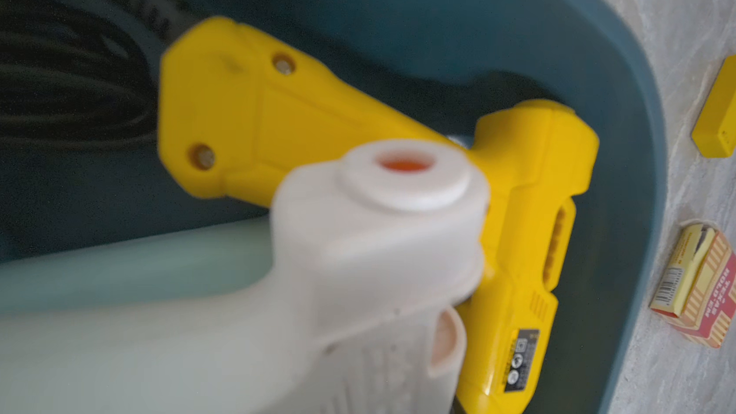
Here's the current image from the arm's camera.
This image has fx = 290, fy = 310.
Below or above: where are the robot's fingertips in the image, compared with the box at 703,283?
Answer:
Below.
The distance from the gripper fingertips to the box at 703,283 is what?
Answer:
10.5 inches.
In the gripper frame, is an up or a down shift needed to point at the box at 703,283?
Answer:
Down.
